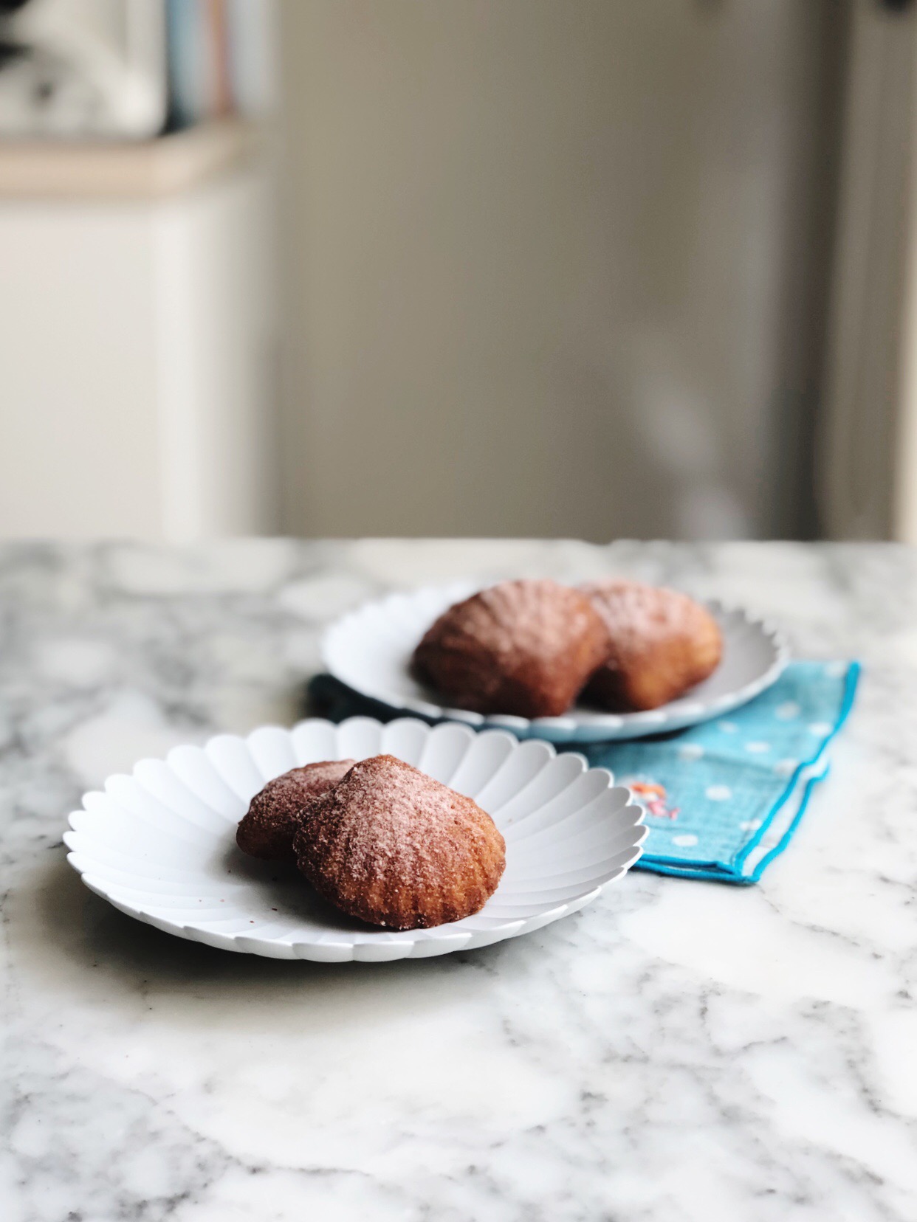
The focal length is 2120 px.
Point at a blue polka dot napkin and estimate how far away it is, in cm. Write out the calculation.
Location: (710, 770)
Endpoints: (314, 711), (823, 775)
Span in pixels = sqrt((823 - 314)^2 + (775 - 711)^2) = 513 px
Real span: about 19.6 cm
Distance = focal length * real span / span in pixels = 2120 * 19.6 / 513 = 81.0 cm
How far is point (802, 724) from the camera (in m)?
0.860
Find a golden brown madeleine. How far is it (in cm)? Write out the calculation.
Location: (399, 848)
Endpoints: (301, 823), (501, 873)
Span in pixels = sqrt((501 - 301)^2 + (873 - 823)^2) = 206 px
Real span: about 6.5 cm
Distance = focal length * real span / span in pixels = 2120 * 6.5 / 206 = 66.9 cm
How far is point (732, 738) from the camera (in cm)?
84.9
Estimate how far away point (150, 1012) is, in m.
0.639
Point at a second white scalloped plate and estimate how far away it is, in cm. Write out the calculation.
Location: (279, 908)
Endpoints: (69, 854), (646, 830)
Span in pixels = sqrt((646 - 69)^2 + (854 - 830)^2) = 577 px
Real span: about 19.4 cm
Distance = focal length * real span / span in pixels = 2120 * 19.4 / 577 = 71.3 cm
